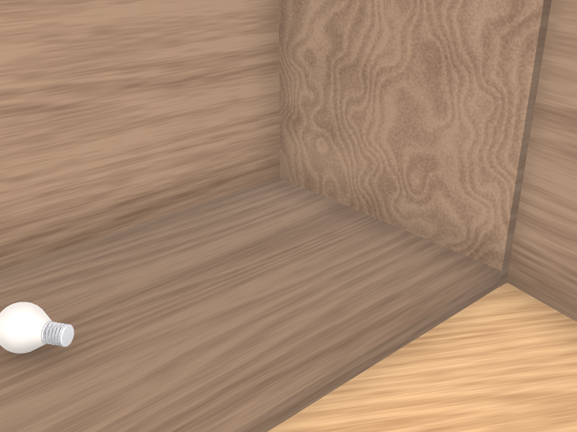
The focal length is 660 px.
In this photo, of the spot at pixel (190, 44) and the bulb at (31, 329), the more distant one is the spot at pixel (190, 44).
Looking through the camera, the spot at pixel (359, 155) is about 58 centimetres away.
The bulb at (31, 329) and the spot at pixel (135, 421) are 9 centimetres apart.
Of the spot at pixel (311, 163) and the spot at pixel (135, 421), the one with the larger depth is the spot at pixel (311, 163).
